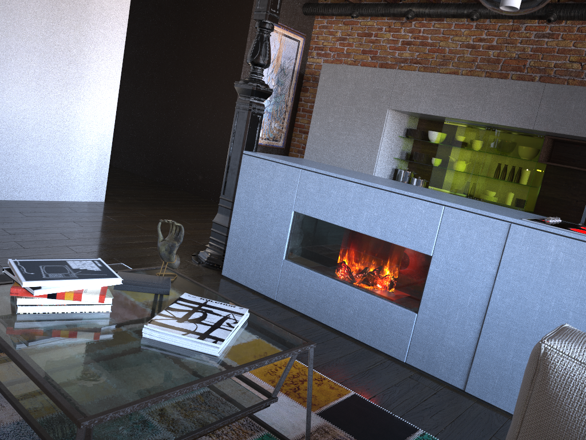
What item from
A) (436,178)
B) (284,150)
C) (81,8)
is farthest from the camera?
(284,150)

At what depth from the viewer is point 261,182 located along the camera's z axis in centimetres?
311

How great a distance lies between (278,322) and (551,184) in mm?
3400

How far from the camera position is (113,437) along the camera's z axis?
1268 mm

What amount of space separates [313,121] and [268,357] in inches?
180

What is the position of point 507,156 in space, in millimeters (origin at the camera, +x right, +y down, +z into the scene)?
(2000, -625, 4724)

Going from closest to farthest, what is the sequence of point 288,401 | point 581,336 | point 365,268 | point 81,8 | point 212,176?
point 581,336, point 288,401, point 365,268, point 81,8, point 212,176

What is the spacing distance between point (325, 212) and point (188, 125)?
409 cm

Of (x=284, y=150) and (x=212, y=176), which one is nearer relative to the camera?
(x=212, y=176)

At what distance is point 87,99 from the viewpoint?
14.9 feet

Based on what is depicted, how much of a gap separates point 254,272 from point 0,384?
1.89 metres

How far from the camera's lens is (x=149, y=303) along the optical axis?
1610 mm

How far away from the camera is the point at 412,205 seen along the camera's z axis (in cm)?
249

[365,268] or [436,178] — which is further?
[436,178]

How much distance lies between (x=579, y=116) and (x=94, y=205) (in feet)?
13.9

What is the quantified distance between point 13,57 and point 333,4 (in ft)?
11.9

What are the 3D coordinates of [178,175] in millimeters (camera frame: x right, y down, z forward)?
(-1480, -618, 6577)

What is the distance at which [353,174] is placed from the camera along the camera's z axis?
3.00m

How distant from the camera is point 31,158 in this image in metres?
4.30

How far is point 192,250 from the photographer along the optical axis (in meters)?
3.84

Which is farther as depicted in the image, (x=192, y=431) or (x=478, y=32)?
(x=478, y=32)

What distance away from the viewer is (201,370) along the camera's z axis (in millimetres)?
1255

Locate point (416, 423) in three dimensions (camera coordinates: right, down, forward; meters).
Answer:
(0.49, 0.79, 2.01)
